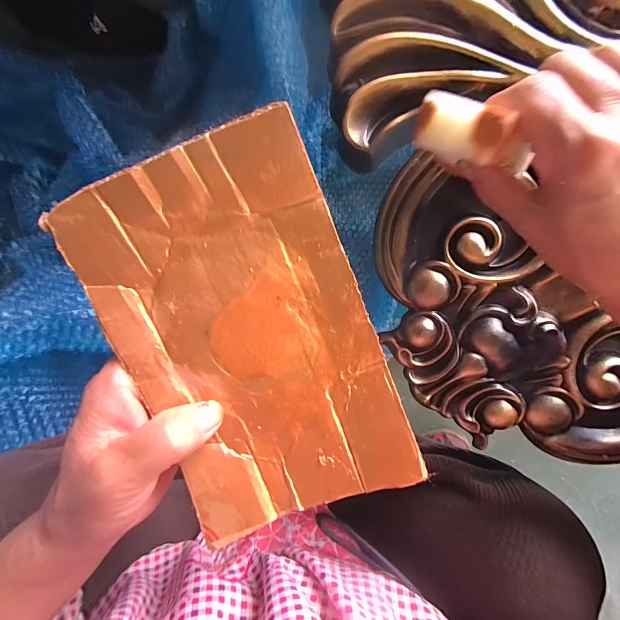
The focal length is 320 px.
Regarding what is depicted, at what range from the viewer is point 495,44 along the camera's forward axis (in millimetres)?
212

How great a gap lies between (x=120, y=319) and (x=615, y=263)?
0.752 ft

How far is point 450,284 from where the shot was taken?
236 mm

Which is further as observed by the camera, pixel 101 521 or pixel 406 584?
pixel 406 584

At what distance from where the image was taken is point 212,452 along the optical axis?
0.16 meters

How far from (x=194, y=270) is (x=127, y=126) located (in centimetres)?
47.2

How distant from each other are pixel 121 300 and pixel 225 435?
0.08 m

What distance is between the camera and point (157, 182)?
12.5cm

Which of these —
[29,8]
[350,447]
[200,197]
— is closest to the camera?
[200,197]

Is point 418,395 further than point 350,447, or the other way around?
point 418,395

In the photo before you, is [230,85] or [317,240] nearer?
[317,240]

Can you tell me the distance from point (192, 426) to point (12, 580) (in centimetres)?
11.9

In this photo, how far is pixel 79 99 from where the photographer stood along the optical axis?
0.46 meters

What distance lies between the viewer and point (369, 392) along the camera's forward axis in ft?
0.49

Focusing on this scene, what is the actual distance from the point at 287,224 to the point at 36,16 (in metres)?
0.64

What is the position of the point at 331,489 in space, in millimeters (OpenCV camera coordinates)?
(10, 87, 154)

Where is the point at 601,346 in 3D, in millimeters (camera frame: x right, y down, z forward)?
(211, 26, 229)

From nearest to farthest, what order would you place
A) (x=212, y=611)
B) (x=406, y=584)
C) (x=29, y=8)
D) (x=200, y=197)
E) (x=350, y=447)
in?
(x=200, y=197)
(x=350, y=447)
(x=212, y=611)
(x=406, y=584)
(x=29, y=8)

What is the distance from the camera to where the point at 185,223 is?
0.442ft

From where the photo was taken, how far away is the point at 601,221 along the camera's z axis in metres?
0.14

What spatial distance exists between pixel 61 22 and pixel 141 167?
0.60m

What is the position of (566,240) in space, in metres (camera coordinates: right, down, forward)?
(0.126, -0.034, 0.157)

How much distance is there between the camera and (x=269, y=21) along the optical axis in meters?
0.39
